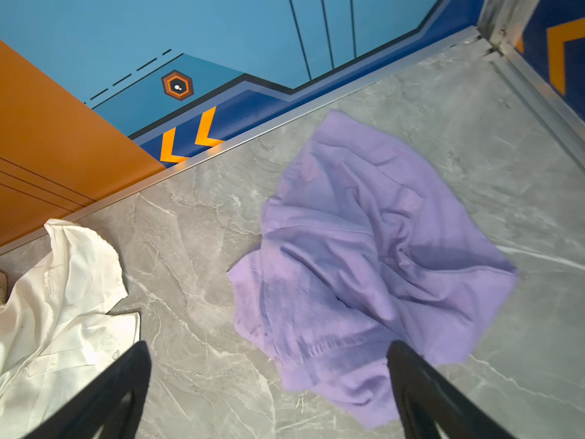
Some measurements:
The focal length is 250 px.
(1) How far is the spot at (354, 377) from me, looking through this camera?
Solution: The depth is 19.8 cm.
(2) Depth of the spot at (539, 49) minus depth of the spot at (553, 157)?
Solution: Close to 7.2 cm.
(3) does the spot at (173, 399) exceed 20 cm in distance from the camera
Solution: Yes.
